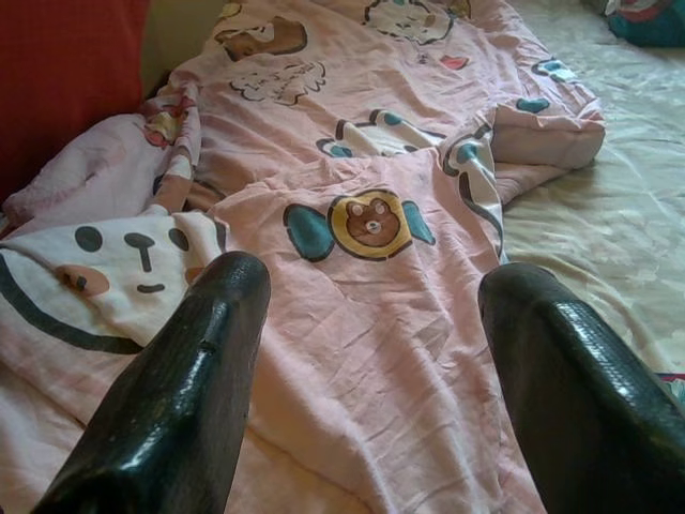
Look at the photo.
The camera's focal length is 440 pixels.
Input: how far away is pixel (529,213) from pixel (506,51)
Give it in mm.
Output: 483
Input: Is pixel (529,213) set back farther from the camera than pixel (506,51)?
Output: nope
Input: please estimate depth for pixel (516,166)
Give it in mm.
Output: 531
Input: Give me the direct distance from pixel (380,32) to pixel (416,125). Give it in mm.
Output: 363
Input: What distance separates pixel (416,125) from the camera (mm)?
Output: 603
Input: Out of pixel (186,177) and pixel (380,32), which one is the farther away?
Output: pixel (380,32)
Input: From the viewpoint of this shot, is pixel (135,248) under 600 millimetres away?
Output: yep
